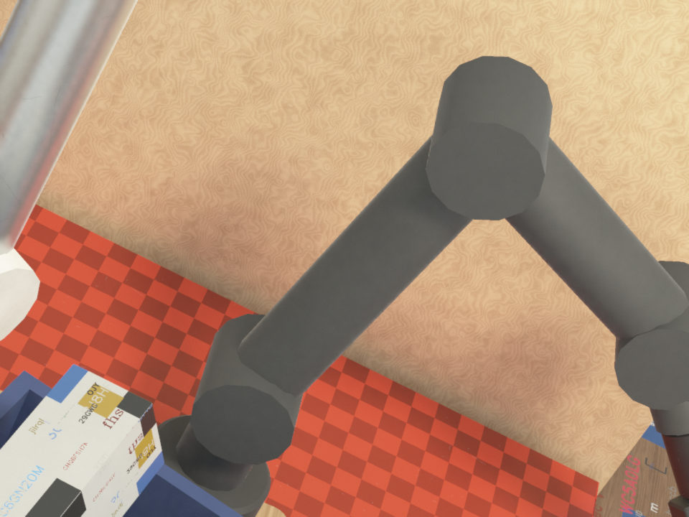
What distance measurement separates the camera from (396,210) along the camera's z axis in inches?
53.82

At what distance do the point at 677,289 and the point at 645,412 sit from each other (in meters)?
0.313

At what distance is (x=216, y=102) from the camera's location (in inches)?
65.99

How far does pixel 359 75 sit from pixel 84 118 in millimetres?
252

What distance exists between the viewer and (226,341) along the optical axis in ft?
4.940

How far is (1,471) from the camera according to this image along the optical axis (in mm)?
1313

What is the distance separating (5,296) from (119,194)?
12.21 inches

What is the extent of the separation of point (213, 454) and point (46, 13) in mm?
372

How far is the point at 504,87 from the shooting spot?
1325 millimetres

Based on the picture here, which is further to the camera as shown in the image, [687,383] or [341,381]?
[341,381]

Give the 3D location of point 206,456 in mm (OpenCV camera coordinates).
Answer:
(-106, 151, 1521)

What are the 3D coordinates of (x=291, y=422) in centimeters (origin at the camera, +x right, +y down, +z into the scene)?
(-3.9, 12.1, 146.8)

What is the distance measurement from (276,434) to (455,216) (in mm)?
237

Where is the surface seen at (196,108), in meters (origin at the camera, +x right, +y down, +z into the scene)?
(-0.125, -0.127, 1.684)

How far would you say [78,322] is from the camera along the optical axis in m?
1.670

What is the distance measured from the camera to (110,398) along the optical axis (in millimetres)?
1347

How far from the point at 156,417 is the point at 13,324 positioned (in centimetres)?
17.9

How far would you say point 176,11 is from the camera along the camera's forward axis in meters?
1.635

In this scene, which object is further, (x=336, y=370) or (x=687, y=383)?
(x=336, y=370)

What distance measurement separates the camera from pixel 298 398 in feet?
4.891
